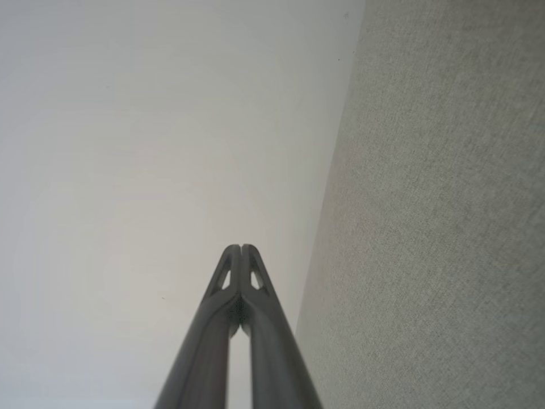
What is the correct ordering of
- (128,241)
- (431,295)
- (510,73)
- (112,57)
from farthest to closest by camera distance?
(128,241)
(112,57)
(431,295)
(510,73)

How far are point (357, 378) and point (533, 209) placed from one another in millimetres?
215

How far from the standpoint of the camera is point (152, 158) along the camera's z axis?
578mm

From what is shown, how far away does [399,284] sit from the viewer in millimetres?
209

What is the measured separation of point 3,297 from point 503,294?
1.093m

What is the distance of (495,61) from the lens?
13.9 centimetres

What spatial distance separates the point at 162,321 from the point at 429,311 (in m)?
0.842

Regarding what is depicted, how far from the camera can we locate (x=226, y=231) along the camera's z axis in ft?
2.279

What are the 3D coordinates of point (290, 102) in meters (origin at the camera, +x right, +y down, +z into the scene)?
(0.035, -0.199, 0.556)

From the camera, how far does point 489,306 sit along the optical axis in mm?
143

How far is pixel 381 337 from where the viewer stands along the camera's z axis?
229 mm

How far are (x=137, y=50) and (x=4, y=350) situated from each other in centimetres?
109.4

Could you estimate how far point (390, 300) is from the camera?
0.219 meters

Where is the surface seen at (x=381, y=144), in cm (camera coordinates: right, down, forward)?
(8.6, -4.8, 23.6)

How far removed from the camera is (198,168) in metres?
0.603

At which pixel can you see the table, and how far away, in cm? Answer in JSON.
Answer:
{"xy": [472, 216], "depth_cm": 15.2}

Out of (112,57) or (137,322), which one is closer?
(112,57)

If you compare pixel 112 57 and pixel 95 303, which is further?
pixel 95 303
